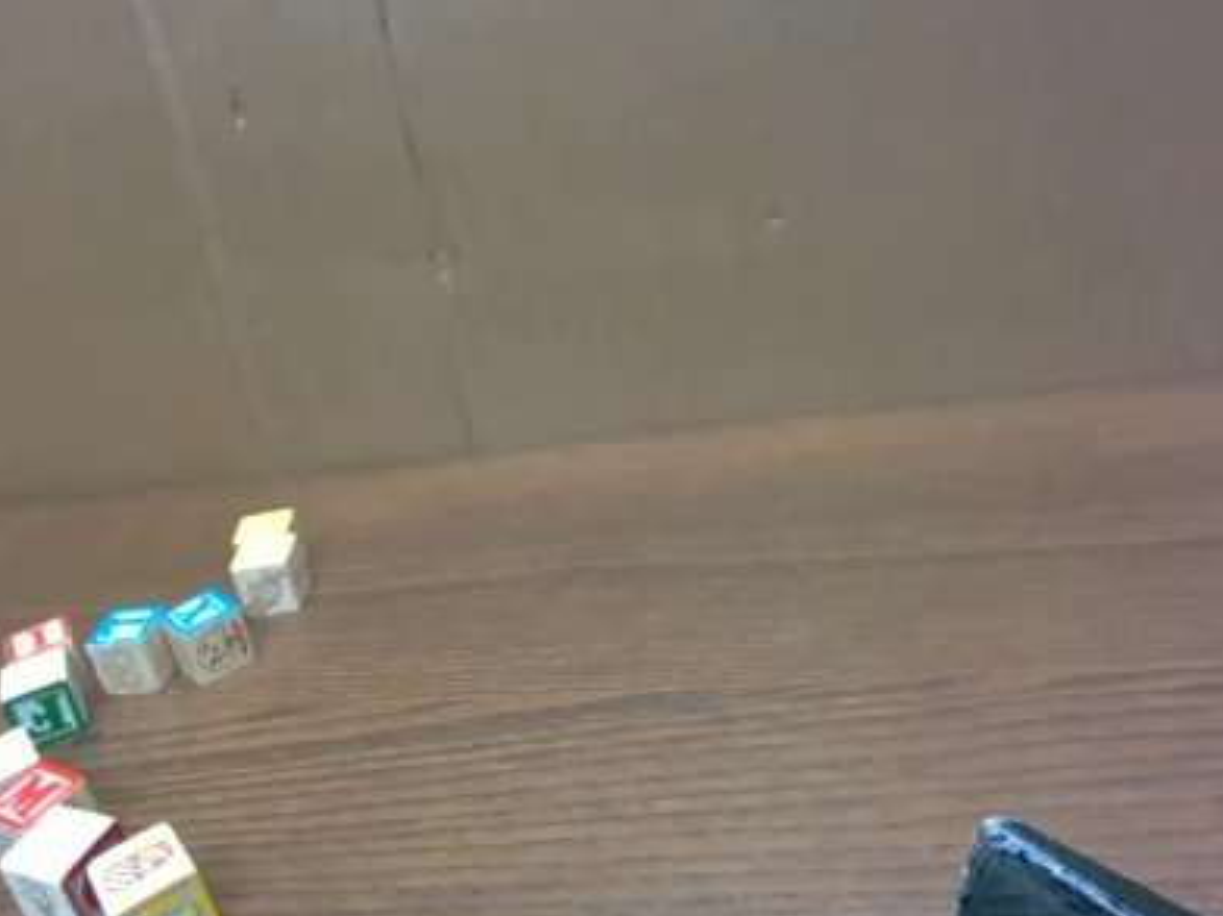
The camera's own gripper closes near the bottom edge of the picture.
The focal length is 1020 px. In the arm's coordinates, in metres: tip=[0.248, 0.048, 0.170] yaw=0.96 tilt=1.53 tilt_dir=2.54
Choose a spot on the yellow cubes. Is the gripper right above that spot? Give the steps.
Yellow cubes: at (270, 545)
Spot straight below the gripper: below the picture
Error right in the picture ≈ -0.135 m
Error up in the picture ≈ 0.390 m
Picture right, in the arm's axes = (cos(yaw), sin(yaw)) = (cos(0.96), sin(0.96)) = (0.574, 0.819)
Picture up, in the arm's axes = (-sin(yaw), cos(yaw)) = (-0.819, 0.574)
Move = error right × picture right + error up × picture up = -0.135 × (0.574, 0.819) + 0.390 × (-0.819, 0.574) = (-0.397, 0.113) m
Goal = tip + move = (0.248, 0.048) + (-0.397, 0.113) = (-0.149, 0.161) m
Distance to move = √((-0.397)² + 0.113²) = 0.413 m
Lined up (within 0.02 m)? 0.413 ≥ 0.02, so no
